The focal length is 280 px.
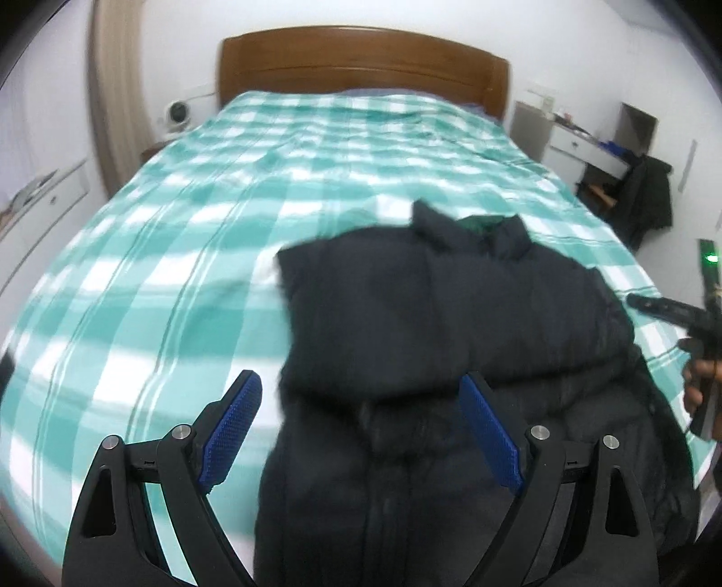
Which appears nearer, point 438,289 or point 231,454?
point 231,454

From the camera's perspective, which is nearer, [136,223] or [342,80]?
[136,223]

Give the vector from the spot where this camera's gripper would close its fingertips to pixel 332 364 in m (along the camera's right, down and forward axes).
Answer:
(-0.019, 0.016, 0.074)

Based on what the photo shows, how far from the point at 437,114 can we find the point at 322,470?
1.43m

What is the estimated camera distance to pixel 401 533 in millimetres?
133

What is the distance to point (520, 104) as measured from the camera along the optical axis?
1.38 metres

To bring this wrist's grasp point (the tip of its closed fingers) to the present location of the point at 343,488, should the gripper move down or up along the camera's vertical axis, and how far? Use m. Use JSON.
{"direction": "down", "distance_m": 0.096}

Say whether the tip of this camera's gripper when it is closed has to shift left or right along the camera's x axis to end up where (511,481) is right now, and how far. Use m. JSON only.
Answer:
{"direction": "right", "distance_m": 0.042}

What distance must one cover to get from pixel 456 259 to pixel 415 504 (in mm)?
233

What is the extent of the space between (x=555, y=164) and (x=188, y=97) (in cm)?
244.8

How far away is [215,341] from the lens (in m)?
0.26

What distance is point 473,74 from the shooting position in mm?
1198

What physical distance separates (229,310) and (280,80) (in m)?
1.58

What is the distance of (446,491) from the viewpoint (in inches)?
6.17

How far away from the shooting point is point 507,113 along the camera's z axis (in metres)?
1.46

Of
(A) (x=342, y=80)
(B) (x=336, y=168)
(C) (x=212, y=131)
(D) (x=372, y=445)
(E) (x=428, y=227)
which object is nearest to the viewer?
(D) (x=372, y=445)

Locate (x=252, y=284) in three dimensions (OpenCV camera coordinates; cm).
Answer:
(-12.7, -1.6, 32.0)

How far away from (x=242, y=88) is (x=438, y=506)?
74.10 inches

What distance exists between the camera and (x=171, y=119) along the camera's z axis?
1219mm

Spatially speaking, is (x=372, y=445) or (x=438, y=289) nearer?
(x=372, y=445)

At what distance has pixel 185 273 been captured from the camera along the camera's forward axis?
1.071ft

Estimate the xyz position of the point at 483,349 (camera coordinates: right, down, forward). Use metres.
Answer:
(0.099, 0.041, 0.202)

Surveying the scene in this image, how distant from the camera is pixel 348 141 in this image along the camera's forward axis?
0.84 meters

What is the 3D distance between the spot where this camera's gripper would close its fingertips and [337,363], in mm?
77

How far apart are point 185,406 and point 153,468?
0.19 m

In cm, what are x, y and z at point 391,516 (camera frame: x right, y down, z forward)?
(2.3, 14.7, 14.3)

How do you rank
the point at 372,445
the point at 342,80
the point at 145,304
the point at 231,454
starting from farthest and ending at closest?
the point at 342,80, the point at 145,304, the point at 372,445, the point at 231,454
